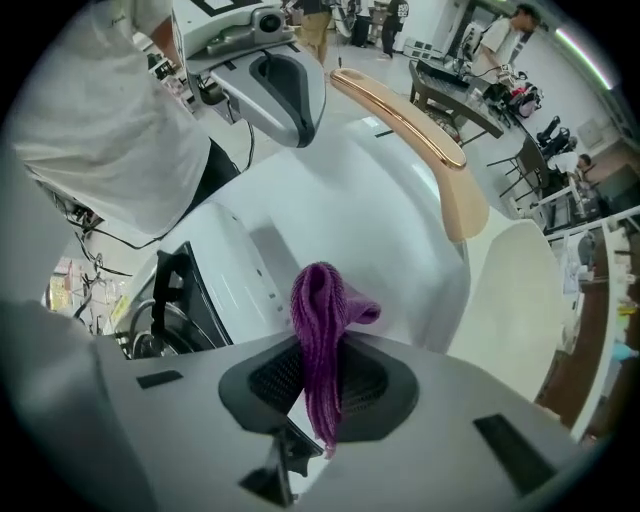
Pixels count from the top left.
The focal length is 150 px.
| depth at the cloth at x=320, y=325 (metres) | 0.086 |
| 3D dist the stove at x=195, y=300 to the cloth at x=320, y=325 (metres) | 0.100 |
| depth reading for the stove at x=195, y=300 (metres) | 0.098 |
| distance camera to pixel x=272, y=229 (metres) | 0.192 |
| real distance pixel x=289, y=174 to pixel x=278, y=240 (metres) | 0.101 |
| lens-to-pixel x=264, y=198 distance (metres) | 0.200 |
